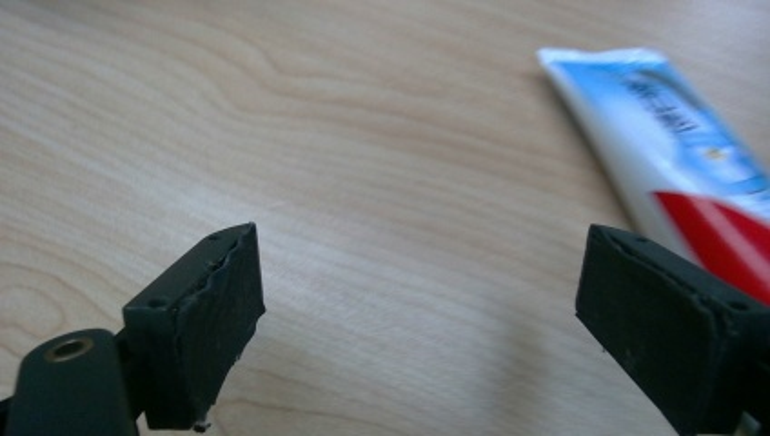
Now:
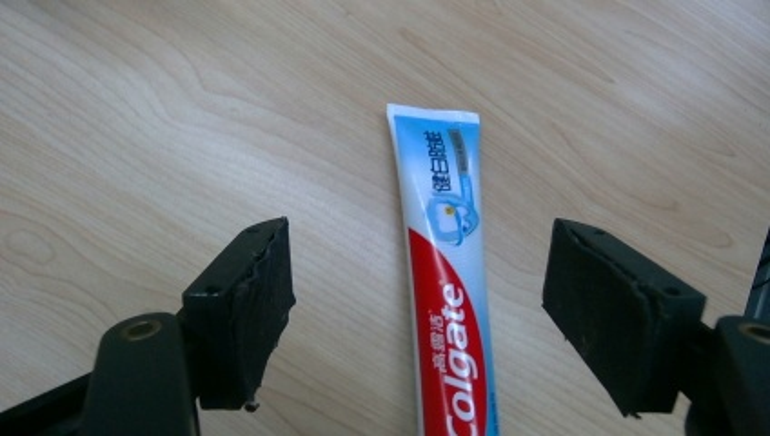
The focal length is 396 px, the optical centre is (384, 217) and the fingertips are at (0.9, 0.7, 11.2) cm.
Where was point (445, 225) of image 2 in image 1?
[721, 174]
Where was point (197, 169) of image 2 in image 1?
[281, 169]
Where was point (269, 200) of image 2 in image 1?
[396, 196]
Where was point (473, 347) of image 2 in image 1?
out of view
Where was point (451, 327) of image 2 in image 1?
out of view
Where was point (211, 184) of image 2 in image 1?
[305, 185]
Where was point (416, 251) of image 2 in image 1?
[681, 216]
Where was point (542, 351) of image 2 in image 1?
out of view
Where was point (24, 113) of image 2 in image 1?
[40, 128]
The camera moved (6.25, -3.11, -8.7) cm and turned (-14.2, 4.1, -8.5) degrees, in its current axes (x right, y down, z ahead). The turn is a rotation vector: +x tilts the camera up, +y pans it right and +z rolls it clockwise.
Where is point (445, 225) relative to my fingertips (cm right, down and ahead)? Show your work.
Same point in image 1: (721, 174)
Lens distortion: small
Without the rotation = (721, 174) rotated by (14.2, -4.1, 8.5) degrees = (697, 125)
Disparity in x = 697 - 445 = 252 px
Pixels from centre = 697 - 384 = 313 px
Depth = (focal length * move right - pixels from centre * move ahead) / disparity = (396 * 6.25 - 313 * (-8.7)) / 252 = (2475 - (-2723.1)) / 252 = 5198.1 / 252 = 20.6 cm
Right of the camera = (x - centre x) * depth / focal length = (445 - 384) * 20.6 / 396 = 3.2 cm
Down from the camera = (y - centre y) * depth / focal length = (225 - 217) * 20.6 / 396 = 0.4 cm
Offset = (right, down, depth) - fingertips = (3.2, 0.4, 20.6) - (0.9, 0.7, 11.2) = (2.3, -0.3, 9.4) cm
Between the fingers? no
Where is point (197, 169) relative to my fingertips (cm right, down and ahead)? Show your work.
Same point in image 1: (281, 169)
Lens distortion: small
Without the rotation = (281, 169) rotated by (14.2, -4.1, 8.5) degrees = (258, 43)
Disparity in y = 43 - 169 = -126 px
Pixels from centre = 43 - 217 = -174 px
Depth = (focal length * move down - pixels from centre * move ahead) / disparity = (396 * (-3.11) - (-174) * (-8.7)) / (-126) = (-1231.56 - 1513.8) / (-126) = -2745.36 / (-126) = 21.8 cm
Right of the camera = (x - centre x) * depth / focal length = (197 - 384) * 21.8 / 396 = -10.3 cm
Down from the camera = (y - centre y) * depth / focal length = (169 - 217) * 21.8 / 396 = -2.6 cm
Offset = (right, down, depth) - fingertips = (-10.3, -2.6, 21.8) - (0.9, 0.7, 11.2) = (-11.2, -3.3, 10.6) cm
Between the fingers? no
